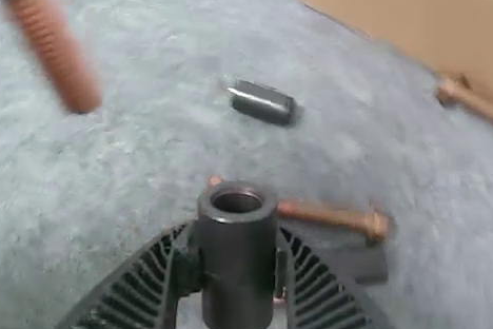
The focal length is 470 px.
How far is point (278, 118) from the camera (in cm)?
26.7
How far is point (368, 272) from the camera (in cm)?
21.7
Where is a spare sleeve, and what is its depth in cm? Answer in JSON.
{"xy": [262, 100], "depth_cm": 26.8}
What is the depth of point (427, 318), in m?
0.219
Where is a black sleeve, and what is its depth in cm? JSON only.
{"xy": [236, 256], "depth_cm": 11.4}
